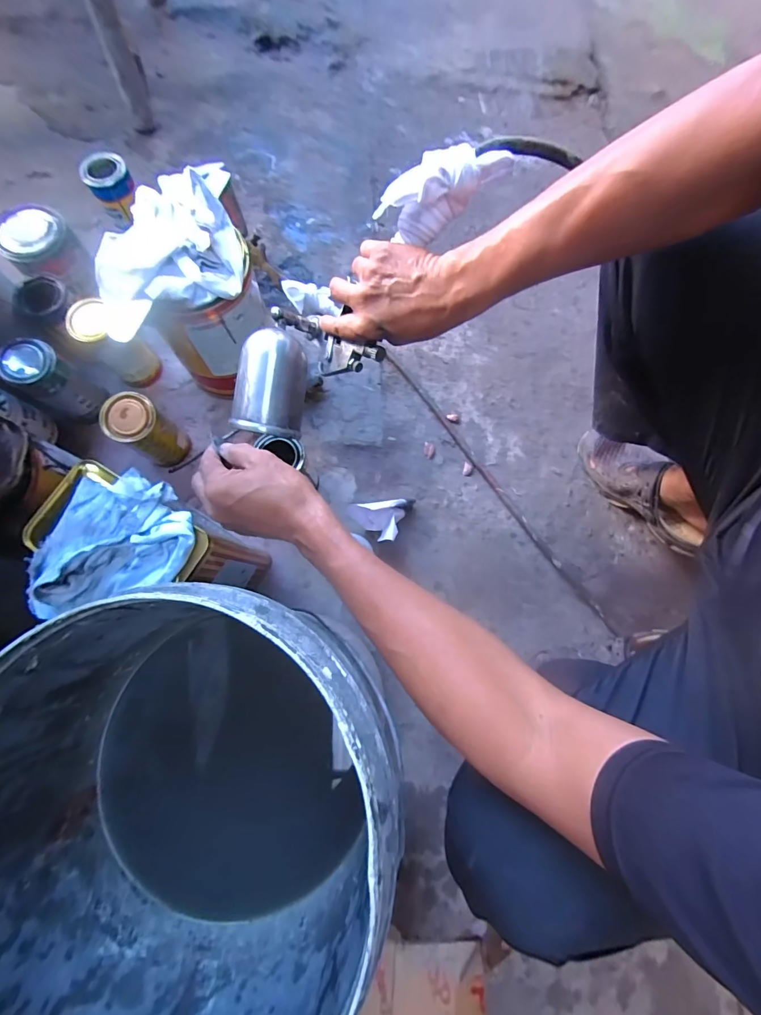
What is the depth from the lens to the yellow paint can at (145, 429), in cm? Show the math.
Edges: (109, 398), (179, 465)
True size across the line of sight ≈ 15.2 cm
Size in pixels = √((179 - 109)² + (465 - 398)²) = 97 px
Focal length ≈ 390 px
Distance = focal length × true size / size in pixels = 390 × 15.2 / 97 = 61.1 cm
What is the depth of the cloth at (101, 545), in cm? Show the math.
Edges: (36, 548), (193, 547)
True size across the line of sight ≈ 15.5 cm
Size in pixels = √((193 - 36)² + (548 - 547)²) = 157 px
Distance = focal length × true size / size in pixels = 390 × 15.5 / 157 = 38.5 cm
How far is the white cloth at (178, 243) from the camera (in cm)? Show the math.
Edges: (221, 164), (112, 339)
True size across the line of sight ≈ 25.9 cm
Size in pixels = √((221 - 112)² + (339 - 164)²) = 206 px
Distance = focal length × true size / size in pixels = 390 × 25.9 / 206 = 49.0 cm
